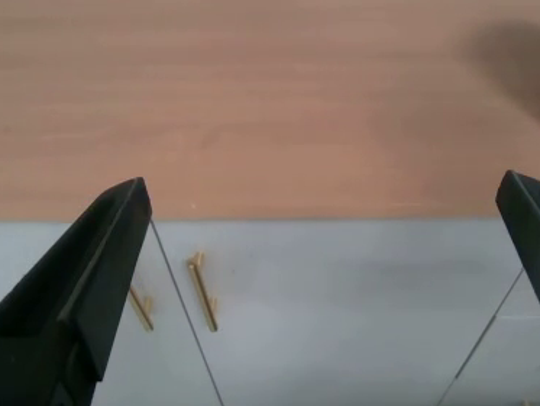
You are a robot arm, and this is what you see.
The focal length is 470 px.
**Which sits further from the lens, the surface at (136,50) or the surface at (178,138)?
A) the surface at (178,138) B) the surface at (136,50)**
B) the surface at (136,50)

**Need the farther of the surface at (148,300) and the surface at (107,141) from the camera.
A) the surface at (107,141) B) the surface at (148,300)**
B) the surface at (148,300)

**Not the pixel distance, the real one: how far is the surface at (495,241) from the surface at (107,141)?
A) 42.3 centimeters B) 169.0 centimeters C) 337.9 centimeters D) 84.5 centimeters**
A) 42.3 centimeters

